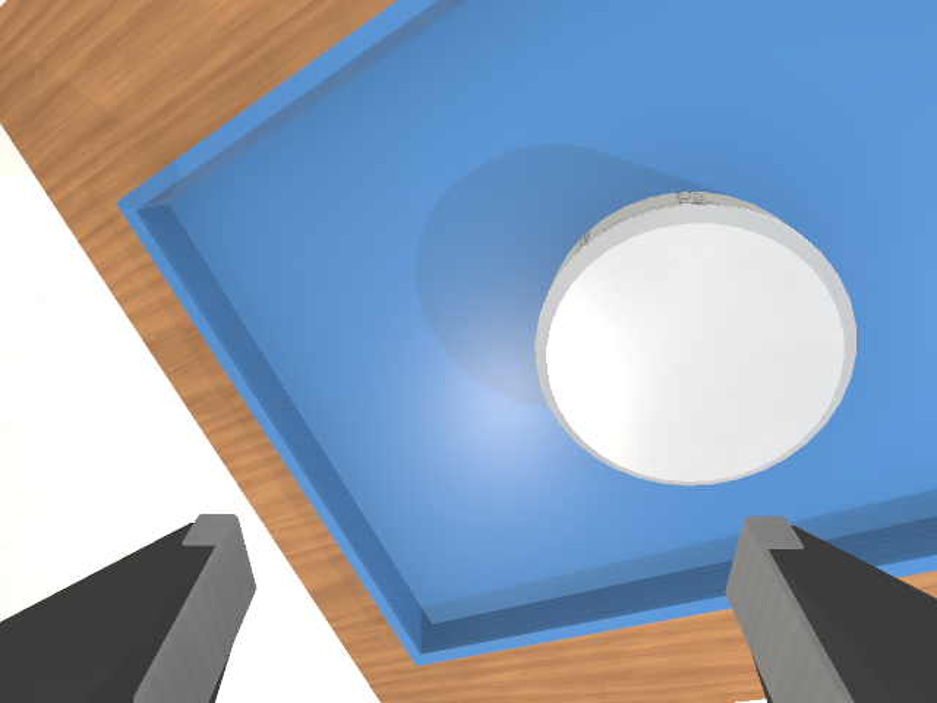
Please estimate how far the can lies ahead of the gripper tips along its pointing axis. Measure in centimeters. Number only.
8.0
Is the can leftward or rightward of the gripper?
right
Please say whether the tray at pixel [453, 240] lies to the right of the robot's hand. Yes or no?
No
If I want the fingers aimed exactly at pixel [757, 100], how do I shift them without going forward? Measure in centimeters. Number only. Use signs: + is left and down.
[-7.5, -5.5]
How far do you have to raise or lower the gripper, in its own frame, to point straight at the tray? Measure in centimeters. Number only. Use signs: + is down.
-0.9
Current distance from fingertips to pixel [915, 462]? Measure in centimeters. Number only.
17.6
